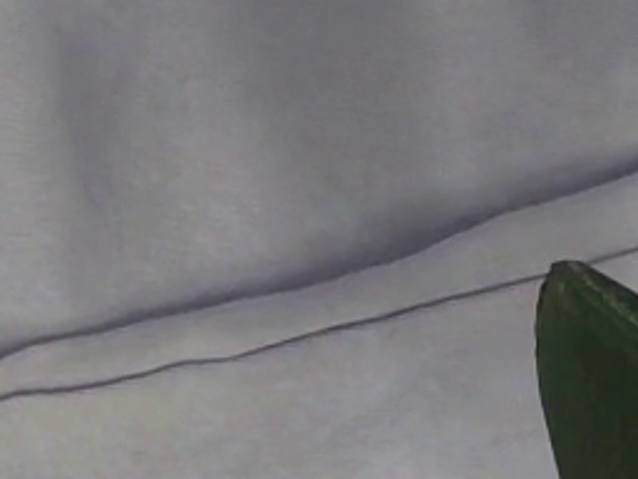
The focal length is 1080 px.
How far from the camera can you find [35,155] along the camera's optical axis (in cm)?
20.1

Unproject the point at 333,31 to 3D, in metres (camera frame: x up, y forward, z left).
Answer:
(0.036, 0.183, -0.002)

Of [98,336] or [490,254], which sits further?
[98,336]

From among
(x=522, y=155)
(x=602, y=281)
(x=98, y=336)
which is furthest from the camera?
(x=98, y=336)

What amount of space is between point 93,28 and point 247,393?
7.5 centimetres

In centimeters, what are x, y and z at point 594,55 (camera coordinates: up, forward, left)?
(3.0, 17.8, -4.5)

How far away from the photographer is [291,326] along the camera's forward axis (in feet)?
0.666

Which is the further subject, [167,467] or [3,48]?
[167,467]

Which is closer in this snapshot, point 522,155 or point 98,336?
point 522,155

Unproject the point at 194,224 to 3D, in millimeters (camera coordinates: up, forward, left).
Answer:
(3, 200, 23)

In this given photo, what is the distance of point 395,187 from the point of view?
19.1cm

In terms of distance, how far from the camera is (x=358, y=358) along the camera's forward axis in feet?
0.664

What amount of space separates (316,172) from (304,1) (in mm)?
31

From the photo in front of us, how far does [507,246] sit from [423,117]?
0.088 ft

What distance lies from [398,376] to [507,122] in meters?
0.052

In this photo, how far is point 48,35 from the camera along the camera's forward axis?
0.192m

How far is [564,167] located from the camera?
0.606ft

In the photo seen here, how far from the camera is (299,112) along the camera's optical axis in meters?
0.189

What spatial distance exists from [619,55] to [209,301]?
8.6cm

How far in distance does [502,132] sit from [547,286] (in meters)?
0.044

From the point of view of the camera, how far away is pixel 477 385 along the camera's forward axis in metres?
0.200

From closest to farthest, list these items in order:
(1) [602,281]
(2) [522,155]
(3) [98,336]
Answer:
(1) [602,281], (2) [522,155], (3) [98,336]

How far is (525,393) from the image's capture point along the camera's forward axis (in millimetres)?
199
